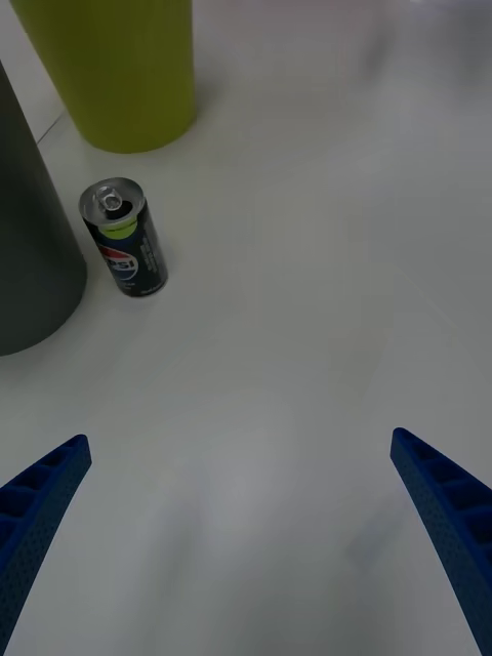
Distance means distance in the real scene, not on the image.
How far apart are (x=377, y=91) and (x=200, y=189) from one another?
0.29m

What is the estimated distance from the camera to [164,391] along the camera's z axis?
0.35 metres

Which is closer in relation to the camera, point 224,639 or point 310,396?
point 224,639

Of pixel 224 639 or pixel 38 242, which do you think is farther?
pixel 38 242

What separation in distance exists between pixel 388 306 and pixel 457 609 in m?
0.24

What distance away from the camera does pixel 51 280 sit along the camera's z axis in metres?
0.34

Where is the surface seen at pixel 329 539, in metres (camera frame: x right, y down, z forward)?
(0.064, 0.157, 0.300)

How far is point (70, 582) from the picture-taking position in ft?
0.95

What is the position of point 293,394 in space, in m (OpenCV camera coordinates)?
(0.043, 0.056, 0.350)

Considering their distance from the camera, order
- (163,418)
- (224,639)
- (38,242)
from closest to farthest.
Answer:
(224,639) → (38,242) → (163,418)

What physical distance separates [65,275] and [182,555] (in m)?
0.25

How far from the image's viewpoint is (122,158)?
49.0cm

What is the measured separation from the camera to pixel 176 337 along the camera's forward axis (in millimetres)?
376

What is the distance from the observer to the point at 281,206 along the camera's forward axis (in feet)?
1.47

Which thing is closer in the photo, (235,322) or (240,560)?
(240,560)

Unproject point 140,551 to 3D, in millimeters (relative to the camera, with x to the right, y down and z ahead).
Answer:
(-77, 166, 299)

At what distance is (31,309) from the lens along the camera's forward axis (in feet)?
1.11

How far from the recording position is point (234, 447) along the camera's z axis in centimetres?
33.1

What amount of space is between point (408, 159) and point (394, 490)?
1.238 feet

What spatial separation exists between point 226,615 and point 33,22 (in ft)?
1.73

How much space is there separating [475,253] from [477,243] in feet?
0.05

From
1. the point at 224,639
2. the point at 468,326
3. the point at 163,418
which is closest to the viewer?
the point at 224,639

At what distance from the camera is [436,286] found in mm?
397
